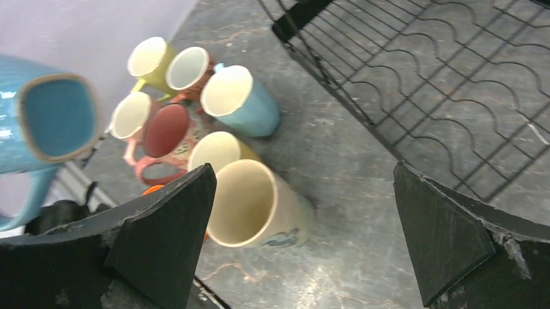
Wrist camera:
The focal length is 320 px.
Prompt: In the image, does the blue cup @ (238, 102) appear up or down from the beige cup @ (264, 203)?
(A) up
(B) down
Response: (A) up

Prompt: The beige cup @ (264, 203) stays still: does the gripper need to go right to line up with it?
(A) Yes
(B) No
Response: (B) No

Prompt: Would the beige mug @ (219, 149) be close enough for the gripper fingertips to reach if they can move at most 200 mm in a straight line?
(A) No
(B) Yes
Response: (A) No

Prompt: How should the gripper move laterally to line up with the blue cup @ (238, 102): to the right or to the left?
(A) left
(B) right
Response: (A) left

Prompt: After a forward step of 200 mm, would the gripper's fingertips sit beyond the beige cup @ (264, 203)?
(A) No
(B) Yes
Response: (B) Yes

